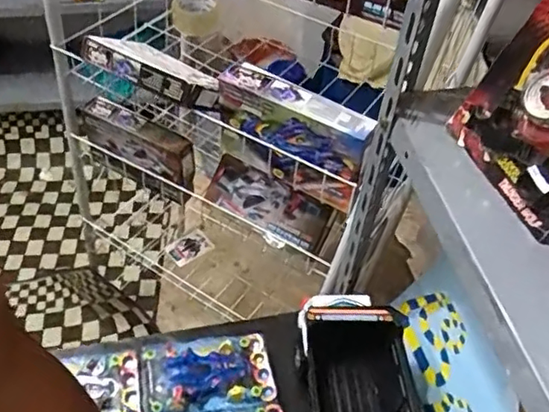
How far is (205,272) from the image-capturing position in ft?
6.11

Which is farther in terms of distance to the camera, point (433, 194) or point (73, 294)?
point (73, 294)

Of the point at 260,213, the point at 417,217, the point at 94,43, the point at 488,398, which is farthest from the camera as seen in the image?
the point at 417,217

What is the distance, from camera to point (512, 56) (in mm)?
554

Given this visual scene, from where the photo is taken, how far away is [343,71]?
193.3cm

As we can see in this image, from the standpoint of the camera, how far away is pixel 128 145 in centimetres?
107.2

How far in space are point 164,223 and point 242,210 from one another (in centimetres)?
97.3

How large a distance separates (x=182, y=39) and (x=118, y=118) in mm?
242

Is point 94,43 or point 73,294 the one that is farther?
point 73,294

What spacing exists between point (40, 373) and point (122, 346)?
38.5cm

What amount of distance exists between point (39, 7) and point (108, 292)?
3.477 ft

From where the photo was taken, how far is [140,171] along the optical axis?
1105mm

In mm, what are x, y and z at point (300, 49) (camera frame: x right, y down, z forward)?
(98, -590, 2110)

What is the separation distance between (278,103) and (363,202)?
7.14 inches

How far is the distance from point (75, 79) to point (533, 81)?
81.7 centimetres

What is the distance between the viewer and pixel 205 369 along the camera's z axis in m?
0.77

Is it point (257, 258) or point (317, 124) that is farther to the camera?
point (257, 258)

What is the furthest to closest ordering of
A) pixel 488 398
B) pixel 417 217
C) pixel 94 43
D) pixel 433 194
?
1. pixel 417 217
2. pixel 94 43
3. pixel 488 398
4. pixel 433 194

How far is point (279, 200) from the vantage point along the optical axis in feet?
3.39

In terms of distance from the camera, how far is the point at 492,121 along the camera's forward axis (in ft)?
1.74

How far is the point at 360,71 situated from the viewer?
6.070 feet

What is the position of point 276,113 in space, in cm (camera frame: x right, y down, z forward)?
(0.3, -12.8, 78.3)

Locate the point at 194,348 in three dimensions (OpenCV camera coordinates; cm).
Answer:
(-10.9, 19.3, 79.9)
